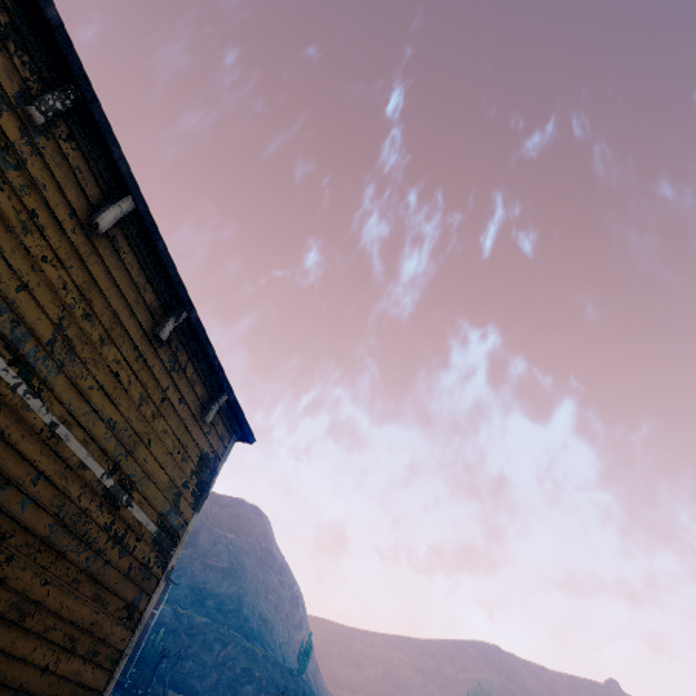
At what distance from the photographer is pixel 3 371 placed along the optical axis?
415cm

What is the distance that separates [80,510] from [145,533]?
1.32 metres

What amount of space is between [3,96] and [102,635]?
19.0 ft

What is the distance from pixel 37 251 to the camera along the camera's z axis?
4275 millimetres

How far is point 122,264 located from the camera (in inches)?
209

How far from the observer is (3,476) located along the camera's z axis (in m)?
4.33

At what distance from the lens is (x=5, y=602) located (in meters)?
4.55

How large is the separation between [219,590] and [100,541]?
217 feet

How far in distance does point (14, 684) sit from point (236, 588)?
220 feet

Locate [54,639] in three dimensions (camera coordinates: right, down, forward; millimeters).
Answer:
(-3038, 2981, 5189)

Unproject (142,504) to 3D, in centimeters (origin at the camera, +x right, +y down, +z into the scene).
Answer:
(-260, 194, 626)

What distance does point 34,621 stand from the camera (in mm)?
4909

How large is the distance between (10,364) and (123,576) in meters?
3.29

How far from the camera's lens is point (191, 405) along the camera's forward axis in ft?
22.9

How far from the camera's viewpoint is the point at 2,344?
162 inches

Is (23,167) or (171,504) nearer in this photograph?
(23,167)

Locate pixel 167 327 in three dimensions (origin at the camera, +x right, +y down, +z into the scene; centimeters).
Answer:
(-227, -29, 605)

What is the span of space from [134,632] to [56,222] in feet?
17.0

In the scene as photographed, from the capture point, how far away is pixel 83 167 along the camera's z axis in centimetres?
461

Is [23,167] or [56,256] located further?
[56,256]

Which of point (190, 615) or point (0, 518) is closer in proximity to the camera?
point (0, 518)

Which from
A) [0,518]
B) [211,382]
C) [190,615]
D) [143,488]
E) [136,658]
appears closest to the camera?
[0,518]

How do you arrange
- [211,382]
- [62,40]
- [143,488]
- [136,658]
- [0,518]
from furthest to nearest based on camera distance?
[136,658] > [211,382] > [143,488] > [0,518] > [62,40]
